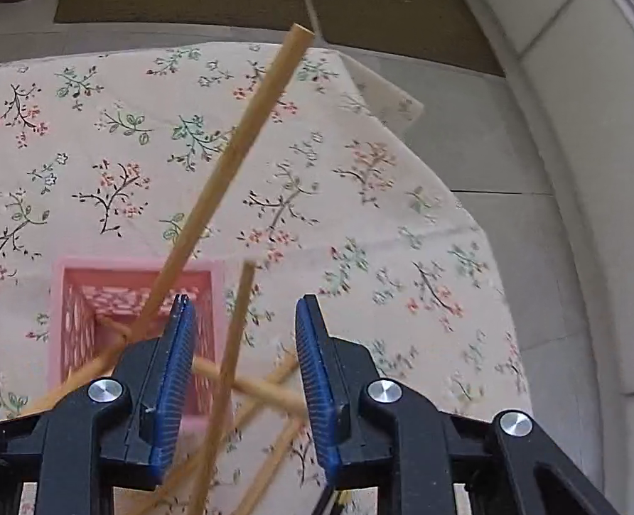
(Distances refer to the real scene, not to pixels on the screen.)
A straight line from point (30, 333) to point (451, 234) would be 0.339 metres long.
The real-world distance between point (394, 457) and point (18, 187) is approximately 0.302 metres.
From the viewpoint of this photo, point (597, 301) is 0.739 metres away.
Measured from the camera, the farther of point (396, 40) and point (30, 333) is point (396, 40).
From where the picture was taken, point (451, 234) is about 0.376 metres away.
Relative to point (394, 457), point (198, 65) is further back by 0.253 metres.
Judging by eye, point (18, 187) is 0.255 metres from the camera.
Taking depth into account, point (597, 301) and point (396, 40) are 0.681 metres apart.
